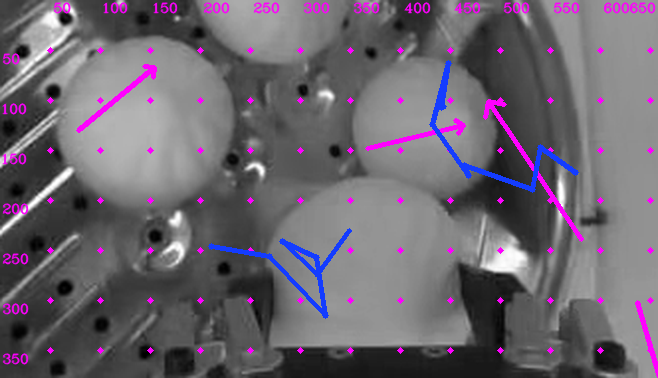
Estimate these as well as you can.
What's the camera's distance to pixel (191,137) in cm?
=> Approximately 27.9 centimetres.
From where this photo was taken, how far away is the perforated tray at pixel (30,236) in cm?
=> Approximately 29.1 centimetres.
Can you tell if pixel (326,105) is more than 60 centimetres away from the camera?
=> no
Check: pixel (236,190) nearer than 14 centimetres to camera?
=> no
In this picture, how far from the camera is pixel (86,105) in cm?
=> About 27.0 centimetres.
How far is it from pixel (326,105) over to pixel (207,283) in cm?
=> Just about 10.6 centimetres.
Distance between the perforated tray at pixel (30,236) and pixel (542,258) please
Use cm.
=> approx 22.4 centimetres
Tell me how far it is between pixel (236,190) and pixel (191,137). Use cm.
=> Close to 4.8 centimetres.
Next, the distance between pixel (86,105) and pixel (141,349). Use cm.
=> I get 11.2 centimetres.
